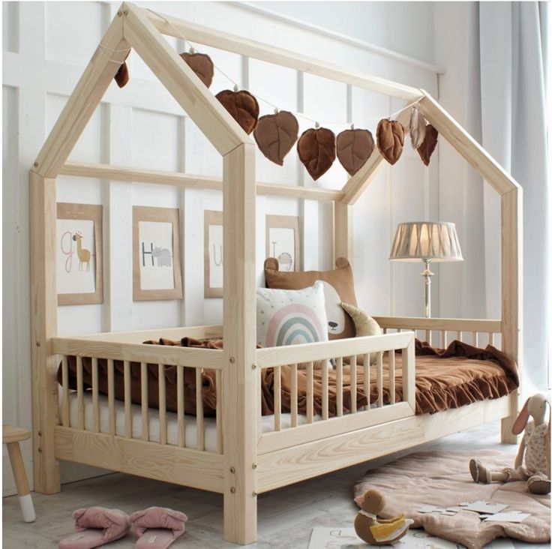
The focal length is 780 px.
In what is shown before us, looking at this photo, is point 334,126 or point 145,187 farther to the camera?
point 334,126

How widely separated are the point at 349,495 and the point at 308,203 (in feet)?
5.04

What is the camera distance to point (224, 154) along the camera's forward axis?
2.06 m

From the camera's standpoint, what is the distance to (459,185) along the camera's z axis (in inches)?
173

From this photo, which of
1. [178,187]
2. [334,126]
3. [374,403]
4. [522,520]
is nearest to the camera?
[522,520]

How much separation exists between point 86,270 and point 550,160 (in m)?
2.50

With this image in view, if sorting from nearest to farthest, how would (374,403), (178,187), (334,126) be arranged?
(374,403) → (178,187) → (334,126)

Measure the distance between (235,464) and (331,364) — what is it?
117 cm

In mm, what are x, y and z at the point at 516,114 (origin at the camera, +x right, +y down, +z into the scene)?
(1261, -840, 4113)

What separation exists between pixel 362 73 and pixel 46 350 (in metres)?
1.47

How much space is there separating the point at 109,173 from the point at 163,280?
18.9 inches

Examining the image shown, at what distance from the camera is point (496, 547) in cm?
201

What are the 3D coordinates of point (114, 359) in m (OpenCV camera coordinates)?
(-0.49, 0.26, 2.39)

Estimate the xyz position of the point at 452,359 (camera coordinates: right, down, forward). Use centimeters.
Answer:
(73, 35, 325)

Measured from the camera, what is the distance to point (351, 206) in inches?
148

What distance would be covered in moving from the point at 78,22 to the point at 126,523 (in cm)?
172

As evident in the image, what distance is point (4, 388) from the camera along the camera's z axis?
2.55 meters

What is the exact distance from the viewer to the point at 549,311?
4.00m

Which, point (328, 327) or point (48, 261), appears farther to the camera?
point (328, 327)

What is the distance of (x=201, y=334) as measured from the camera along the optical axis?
303cm

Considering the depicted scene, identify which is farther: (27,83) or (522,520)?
(27,83)

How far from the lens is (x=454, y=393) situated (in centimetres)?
280

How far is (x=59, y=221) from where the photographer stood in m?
2.70
